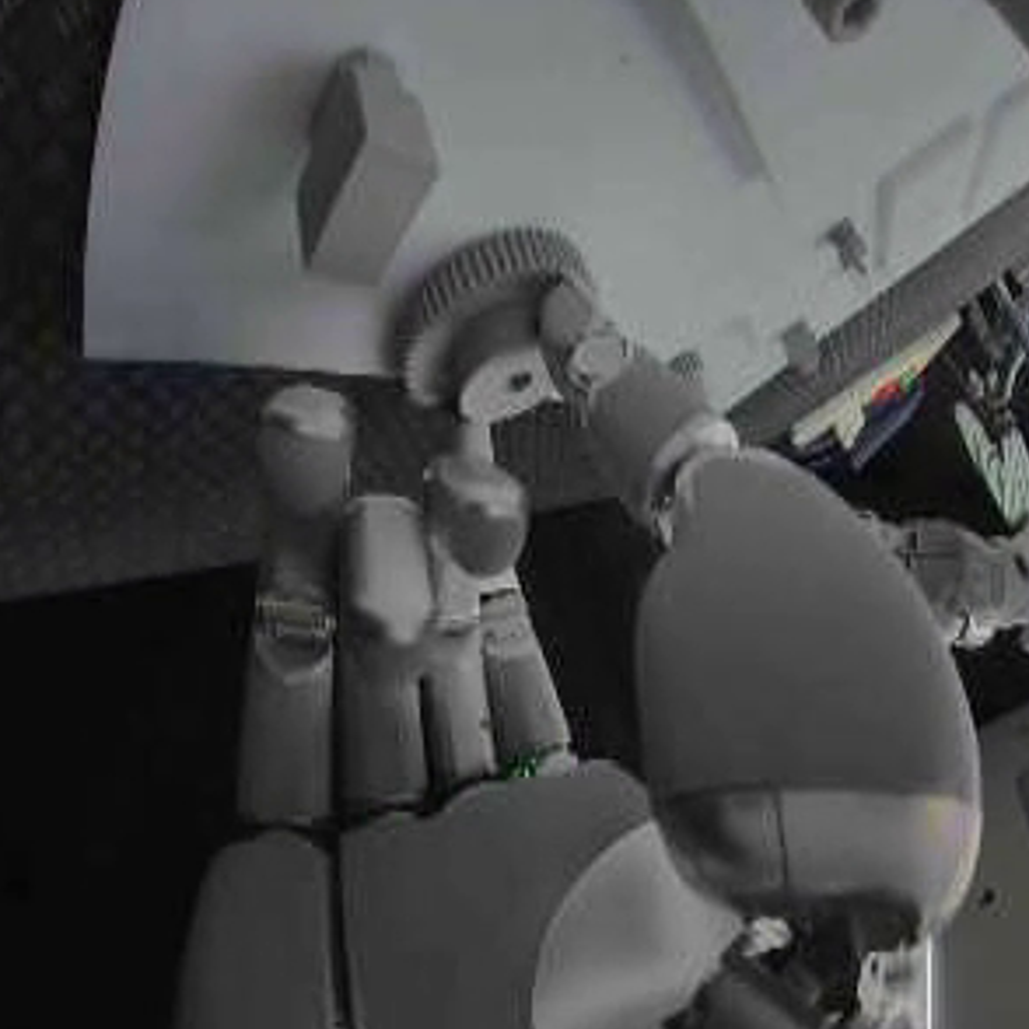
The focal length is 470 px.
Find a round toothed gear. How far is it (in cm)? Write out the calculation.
Pixel: (495, 278)
Opposite edges: (401, 368), (566, 238)
Apparent size = sqrt((566 - 401)^2 + (368 - 238)^2) = 210 px
Real size ≈ 5.0 cm
Distance from the camera = focal length * real size / apparent size = 470 * 5.0 / 210 = 11.2 cm
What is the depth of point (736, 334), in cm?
23.9
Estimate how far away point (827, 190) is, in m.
0.149
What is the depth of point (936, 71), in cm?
10.2
